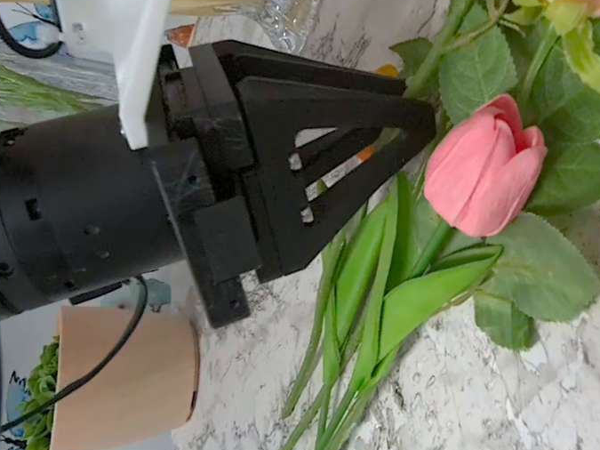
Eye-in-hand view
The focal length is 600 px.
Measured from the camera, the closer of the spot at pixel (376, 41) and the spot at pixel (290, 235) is the spot at pixel (290, 235).
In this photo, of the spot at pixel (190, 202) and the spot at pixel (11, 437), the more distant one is the spot at pixel (11, 437).
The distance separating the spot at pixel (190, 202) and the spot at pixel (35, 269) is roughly 2 inches.
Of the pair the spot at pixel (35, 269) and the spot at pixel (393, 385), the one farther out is the spot at pixel (393, 385).
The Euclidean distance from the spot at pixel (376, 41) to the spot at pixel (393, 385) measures 7 inches.
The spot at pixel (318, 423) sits 14 inches from the camera.
